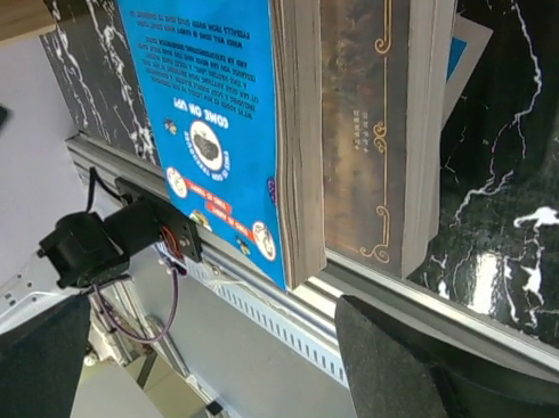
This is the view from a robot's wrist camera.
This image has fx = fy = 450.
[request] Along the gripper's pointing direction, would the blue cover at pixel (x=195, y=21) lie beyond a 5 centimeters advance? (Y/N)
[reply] Y.
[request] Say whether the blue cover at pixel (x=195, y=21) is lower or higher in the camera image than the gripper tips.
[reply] Higher.
